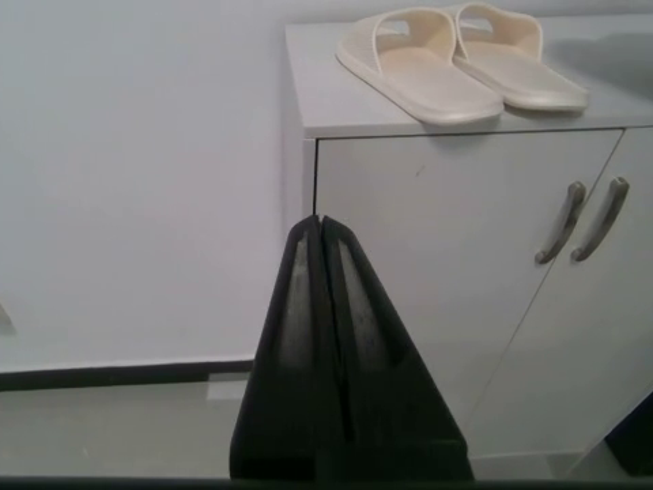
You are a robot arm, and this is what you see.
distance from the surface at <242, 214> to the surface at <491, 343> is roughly 35.1 cm
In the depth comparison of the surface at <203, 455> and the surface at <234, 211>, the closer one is the surface at <234, 211>.
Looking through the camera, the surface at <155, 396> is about 81.4 cm away.
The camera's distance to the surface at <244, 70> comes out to 49.1 cm.
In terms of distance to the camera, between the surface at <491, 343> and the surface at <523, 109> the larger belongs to the surface at <491, 343>.
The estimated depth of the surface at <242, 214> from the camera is 61.0 cm.
